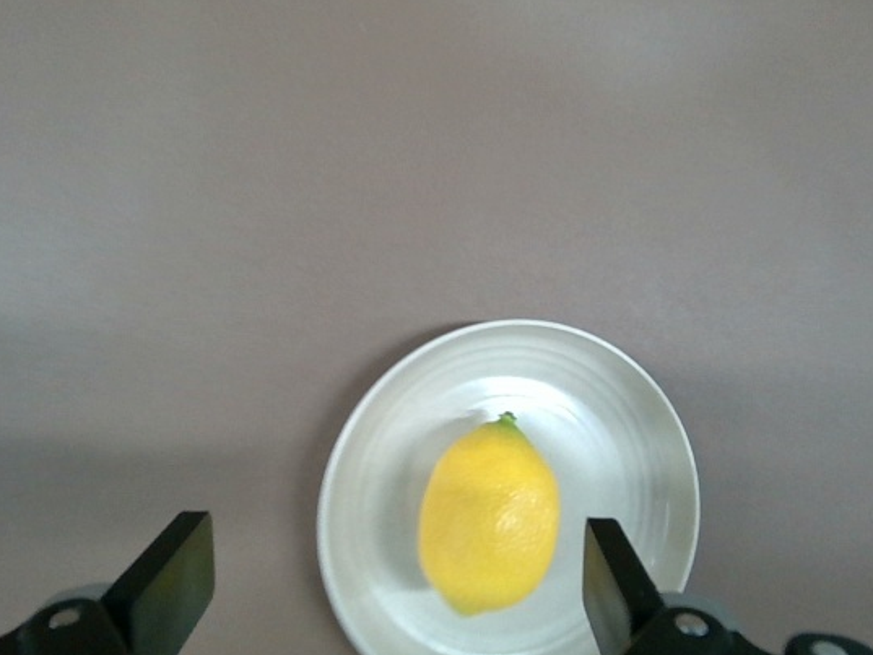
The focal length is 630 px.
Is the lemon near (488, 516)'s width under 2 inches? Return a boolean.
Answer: False
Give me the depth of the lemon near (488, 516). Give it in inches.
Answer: Measured from the camera, the lemon near (488, 516) is 10.5 inches away.
